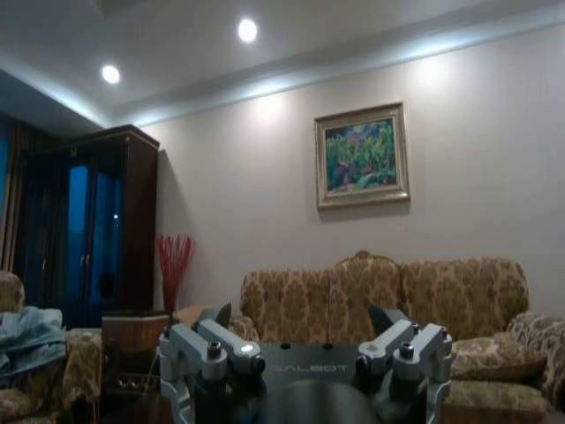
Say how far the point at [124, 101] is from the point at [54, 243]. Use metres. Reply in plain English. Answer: The distance is about 1.45m.
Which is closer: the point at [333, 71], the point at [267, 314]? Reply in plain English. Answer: Looks like the point at [267, 314].
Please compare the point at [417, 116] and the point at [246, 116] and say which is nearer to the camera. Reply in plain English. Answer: The point at [417, 116] is nearer.
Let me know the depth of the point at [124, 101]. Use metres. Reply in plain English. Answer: The point at [124, 101] sits about 3.51m away.
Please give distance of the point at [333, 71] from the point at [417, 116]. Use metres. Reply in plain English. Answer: I'd say 0.86m.
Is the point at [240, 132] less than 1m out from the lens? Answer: No
